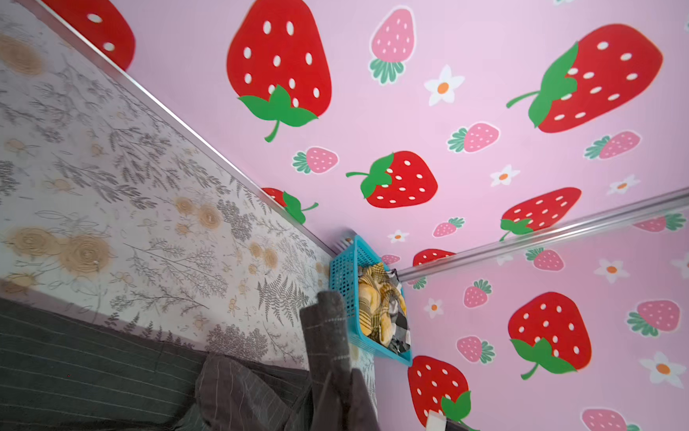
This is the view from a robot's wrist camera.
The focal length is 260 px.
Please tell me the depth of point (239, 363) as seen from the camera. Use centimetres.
39.7 centimetres.
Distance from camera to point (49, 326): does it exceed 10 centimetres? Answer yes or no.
Yes
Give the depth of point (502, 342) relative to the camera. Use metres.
The depth is 0.693 metres.
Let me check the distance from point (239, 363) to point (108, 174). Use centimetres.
Around 30.3 centimetres, point to point.
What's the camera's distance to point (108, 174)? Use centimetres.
About 34.4 centimetres.
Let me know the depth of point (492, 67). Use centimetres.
44.3 centimetres or so.
